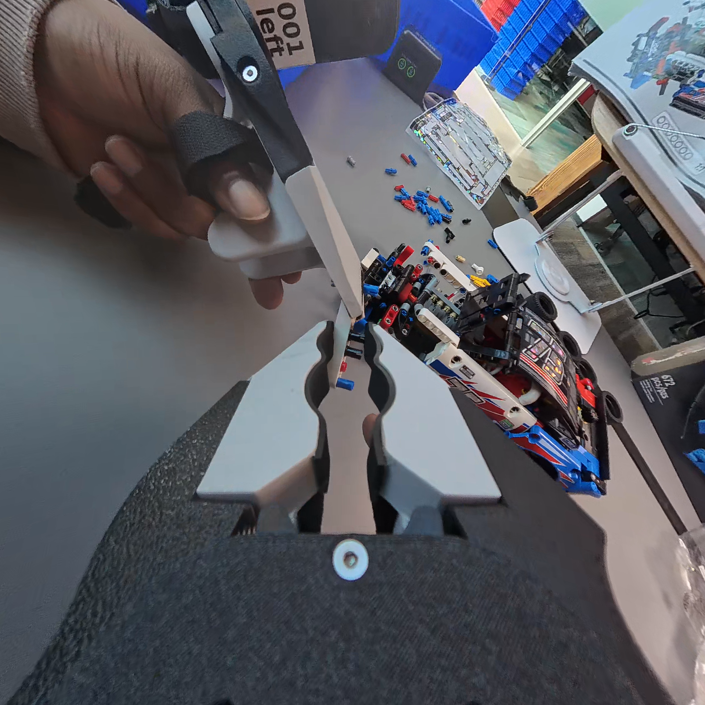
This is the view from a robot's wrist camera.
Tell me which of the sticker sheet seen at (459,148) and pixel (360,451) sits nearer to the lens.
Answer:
pixel (360,451)
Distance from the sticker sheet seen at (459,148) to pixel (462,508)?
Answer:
55.2 cm
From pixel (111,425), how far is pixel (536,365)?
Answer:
26.9 cm
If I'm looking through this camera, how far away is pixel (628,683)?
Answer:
3.9 cm
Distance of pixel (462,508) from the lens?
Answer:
6.1 cm
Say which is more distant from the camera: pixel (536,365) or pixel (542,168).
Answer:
pixel (542,168)
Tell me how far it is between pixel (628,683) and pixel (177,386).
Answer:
18.7 cm
